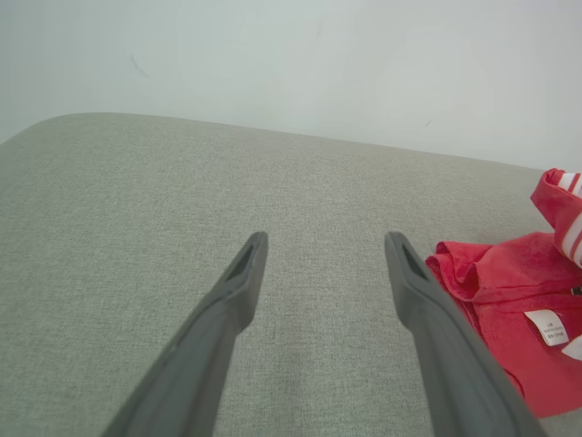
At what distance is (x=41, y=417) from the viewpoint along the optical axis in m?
0.161

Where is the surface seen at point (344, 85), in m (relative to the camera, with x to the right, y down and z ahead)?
(0.102, -0.255, 0.555)

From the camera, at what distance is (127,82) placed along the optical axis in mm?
553

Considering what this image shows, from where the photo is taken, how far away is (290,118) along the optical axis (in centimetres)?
59.7

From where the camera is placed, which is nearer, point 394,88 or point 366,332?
point 366,332

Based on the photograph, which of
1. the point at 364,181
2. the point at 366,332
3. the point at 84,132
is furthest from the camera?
the point at 84,132

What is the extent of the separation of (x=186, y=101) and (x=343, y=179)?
0.390 meters

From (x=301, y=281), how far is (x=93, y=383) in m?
0.138

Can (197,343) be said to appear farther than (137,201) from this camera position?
No

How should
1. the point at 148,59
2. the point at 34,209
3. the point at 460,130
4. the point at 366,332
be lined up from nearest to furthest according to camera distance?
the point at 366,332 < the point at 34,209 < the point at 148,59 < the point at 460,130

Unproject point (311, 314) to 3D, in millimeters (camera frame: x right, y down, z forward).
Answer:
(15, 68, 213)

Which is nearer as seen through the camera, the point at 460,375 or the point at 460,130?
the point at 460,375

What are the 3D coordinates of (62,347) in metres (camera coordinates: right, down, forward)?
(-0.134, 0.076, 0.185)

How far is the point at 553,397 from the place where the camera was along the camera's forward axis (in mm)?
186

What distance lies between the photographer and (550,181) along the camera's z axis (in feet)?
0.706

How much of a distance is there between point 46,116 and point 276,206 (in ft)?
1.883

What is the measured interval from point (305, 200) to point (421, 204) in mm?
135

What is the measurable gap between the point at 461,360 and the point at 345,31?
0.566 m

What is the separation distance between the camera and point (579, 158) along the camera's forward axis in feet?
2.142

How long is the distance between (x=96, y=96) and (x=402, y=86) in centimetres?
58.0

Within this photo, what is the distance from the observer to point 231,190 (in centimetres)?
30.3

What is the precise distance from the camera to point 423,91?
22.06 inches

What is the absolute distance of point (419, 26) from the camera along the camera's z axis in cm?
48.7
